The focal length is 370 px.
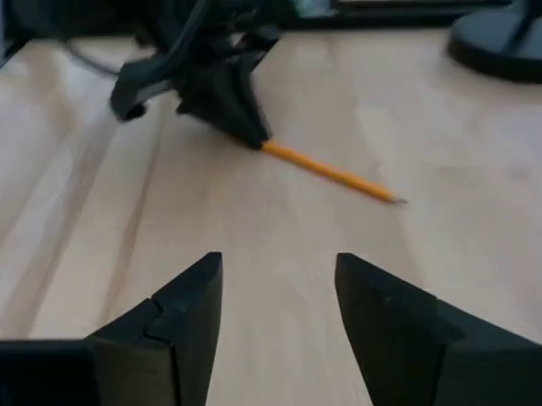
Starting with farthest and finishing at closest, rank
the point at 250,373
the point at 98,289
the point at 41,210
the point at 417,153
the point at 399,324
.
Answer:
the point at 417,153, the point at 41,210, the point at 98,289, the point at 250,373, the point at 399,324

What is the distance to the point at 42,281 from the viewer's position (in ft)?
0.72

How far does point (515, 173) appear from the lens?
309mm

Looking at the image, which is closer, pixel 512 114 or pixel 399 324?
pixel 399 324

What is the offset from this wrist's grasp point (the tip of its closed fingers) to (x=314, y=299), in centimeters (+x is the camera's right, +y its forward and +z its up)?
(2.3, 11.1, -3.8)

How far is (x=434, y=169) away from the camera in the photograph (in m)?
0.31

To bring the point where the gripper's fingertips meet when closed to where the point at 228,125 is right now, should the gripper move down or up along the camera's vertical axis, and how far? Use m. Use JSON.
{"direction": "up", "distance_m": 0.088}

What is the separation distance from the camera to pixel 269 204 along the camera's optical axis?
276 millimetres

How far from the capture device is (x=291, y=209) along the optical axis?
0.27 meters

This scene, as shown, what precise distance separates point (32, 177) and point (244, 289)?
8.22 inches

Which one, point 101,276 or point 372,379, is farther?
point 101,276

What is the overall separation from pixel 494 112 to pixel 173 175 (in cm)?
31.7

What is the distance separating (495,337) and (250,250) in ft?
0.62

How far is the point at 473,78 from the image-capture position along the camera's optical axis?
42.6 cm

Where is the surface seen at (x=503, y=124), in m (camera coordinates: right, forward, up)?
(0.217, 0.360, 0.074)

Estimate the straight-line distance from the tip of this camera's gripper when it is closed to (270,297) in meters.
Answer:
0.12

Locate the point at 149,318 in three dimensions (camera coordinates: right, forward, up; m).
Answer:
(-0.022, 0.064, -0.021)

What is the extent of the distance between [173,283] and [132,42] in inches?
19.90

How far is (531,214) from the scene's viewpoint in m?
0.28

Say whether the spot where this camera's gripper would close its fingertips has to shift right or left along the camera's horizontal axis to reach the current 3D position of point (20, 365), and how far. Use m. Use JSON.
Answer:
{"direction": "left", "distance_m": 0.026}

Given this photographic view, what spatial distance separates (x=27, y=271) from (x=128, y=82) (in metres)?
0.15

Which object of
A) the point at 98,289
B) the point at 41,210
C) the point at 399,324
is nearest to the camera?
the point at 399,324

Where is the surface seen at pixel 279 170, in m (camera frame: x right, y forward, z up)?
(0.006, 0.304, 0.027)

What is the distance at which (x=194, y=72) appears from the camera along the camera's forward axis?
0.967 ft

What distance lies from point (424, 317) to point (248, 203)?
21.3 cm

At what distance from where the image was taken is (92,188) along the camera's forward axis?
28.2cm
